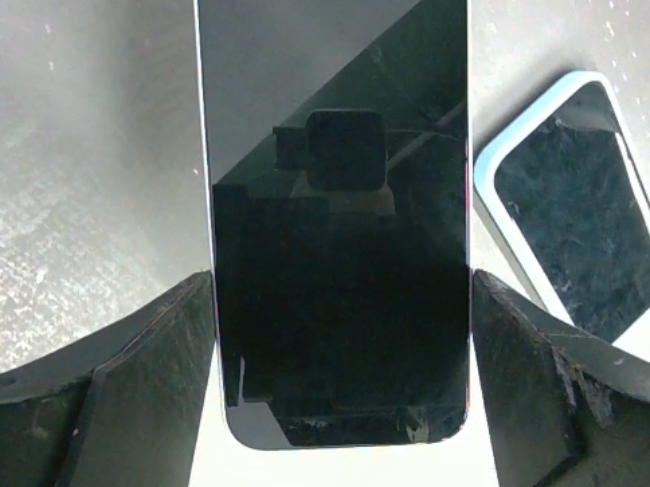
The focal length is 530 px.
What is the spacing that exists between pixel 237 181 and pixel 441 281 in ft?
0.199

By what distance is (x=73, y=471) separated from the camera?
72mm

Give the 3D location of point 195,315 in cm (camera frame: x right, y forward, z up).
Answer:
(-3.0, 12.6, -1.7)

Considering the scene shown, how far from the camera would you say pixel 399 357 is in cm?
14.5

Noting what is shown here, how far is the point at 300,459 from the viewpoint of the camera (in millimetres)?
251

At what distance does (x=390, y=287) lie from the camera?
0.466 ft

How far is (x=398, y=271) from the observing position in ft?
0.464

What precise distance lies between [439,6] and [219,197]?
0.075 metres

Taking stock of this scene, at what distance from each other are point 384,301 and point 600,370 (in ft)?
0.225

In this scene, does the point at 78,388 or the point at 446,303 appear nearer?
the point at 78,388

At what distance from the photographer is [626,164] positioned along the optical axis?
246 mm

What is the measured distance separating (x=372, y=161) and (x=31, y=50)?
0.361 feet

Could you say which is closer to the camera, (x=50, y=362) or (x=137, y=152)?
(x=50, y=362)

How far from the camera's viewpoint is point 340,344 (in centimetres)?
14.4

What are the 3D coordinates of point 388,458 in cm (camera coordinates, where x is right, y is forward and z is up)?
(3.3, 27.3, -11.0)

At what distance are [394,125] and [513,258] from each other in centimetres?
14.6

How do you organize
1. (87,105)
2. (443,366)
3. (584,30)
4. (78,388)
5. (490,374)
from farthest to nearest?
(584,30), (87,105), (443,366), (490,374), (78,388)

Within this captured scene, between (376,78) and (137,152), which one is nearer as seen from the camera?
(376,78)

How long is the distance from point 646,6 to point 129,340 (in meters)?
0.263

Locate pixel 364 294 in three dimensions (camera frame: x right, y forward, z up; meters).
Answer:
(0.011, 0.142, -0.014)

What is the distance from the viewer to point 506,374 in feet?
0.371

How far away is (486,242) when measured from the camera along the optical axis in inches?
9.68

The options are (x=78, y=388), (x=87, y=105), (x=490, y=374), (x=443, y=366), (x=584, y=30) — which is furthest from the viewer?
(x=584, y=30)
